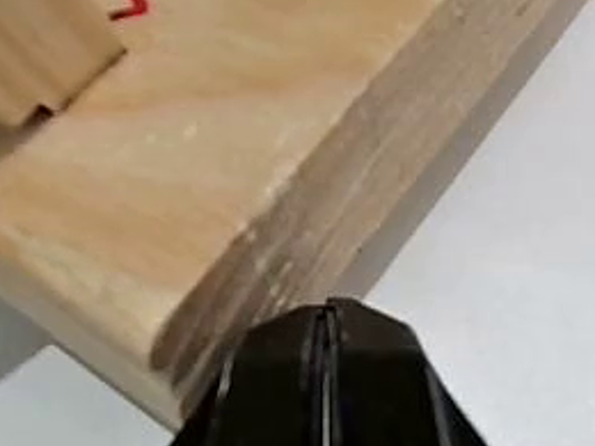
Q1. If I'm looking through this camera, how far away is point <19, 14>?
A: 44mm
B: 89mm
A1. B

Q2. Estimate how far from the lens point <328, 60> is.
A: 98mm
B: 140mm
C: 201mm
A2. A

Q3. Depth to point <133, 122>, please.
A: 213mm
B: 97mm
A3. B

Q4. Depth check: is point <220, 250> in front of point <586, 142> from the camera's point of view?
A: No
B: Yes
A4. B

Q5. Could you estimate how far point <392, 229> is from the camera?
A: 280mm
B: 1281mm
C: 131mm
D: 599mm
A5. C

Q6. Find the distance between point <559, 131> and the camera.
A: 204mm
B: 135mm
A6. B

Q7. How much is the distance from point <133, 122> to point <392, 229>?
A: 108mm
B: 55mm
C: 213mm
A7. B

